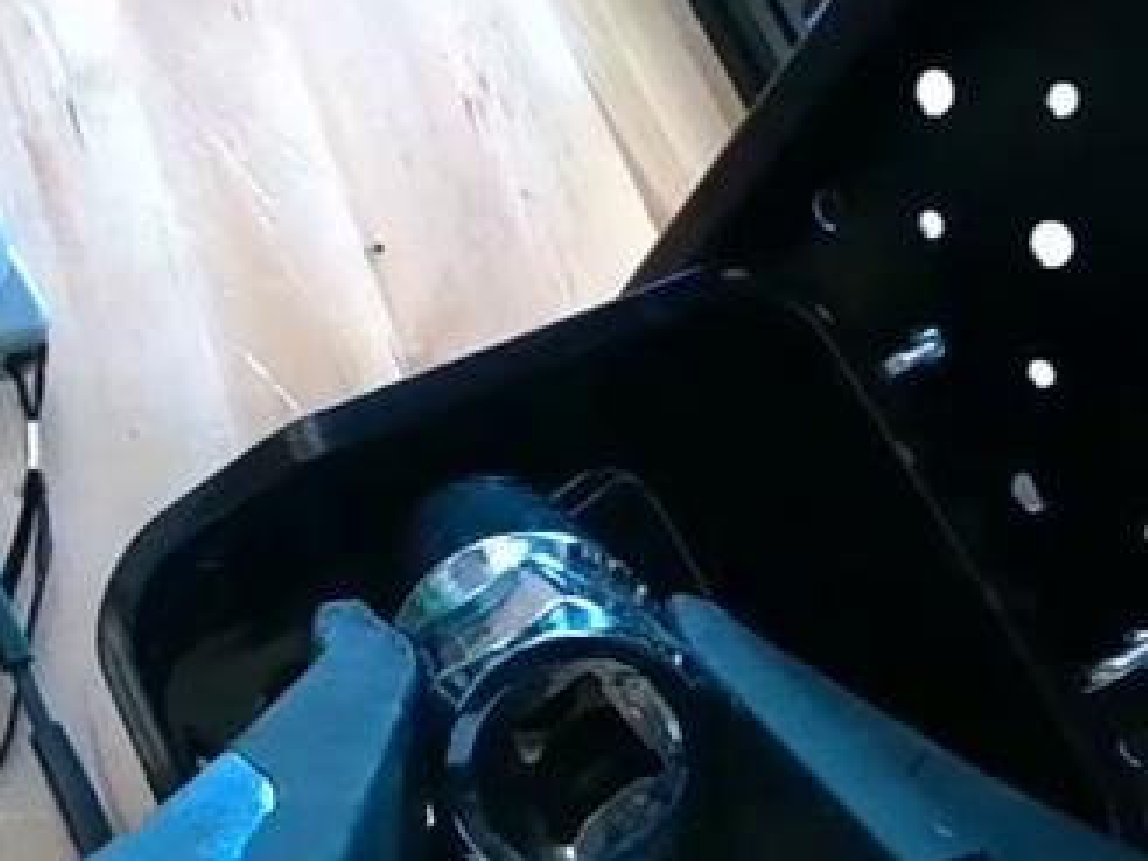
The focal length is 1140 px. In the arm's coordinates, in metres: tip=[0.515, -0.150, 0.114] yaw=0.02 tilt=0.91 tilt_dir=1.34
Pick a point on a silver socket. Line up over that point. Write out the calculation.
Silver socket: at (533, 740)
Where the gripper would land: (553, 651)
Gap right in the picture ≈ -0.008 m
Gap up in the picture ≈ -0.013 m
Picture right, in the arm's axes = (cos(yaw), sin(yaw)) = (cos(0.02), sin(0.02)) = (1.000, 0.020)
Picture up, in the arm's axes = (-sin(yaw), cos(yaw)) = (-0.020, 1.000)
Move = gap right × picture right + gap up × picture up = -0.008 × (1.000, 0.020) + (-0.013) × (-0.020, 1.000) = (-0.008, -0.013) m
Goal = tip + move = (0.515, -0.150) + (-0.008, -0.013) = (0.507, -0.163) m
Distance to move = √((-0.008)² + (-0.013)²) = 0.015 m
Already lined up (within 0.02 m)? 0.015 < 0.02, so yes
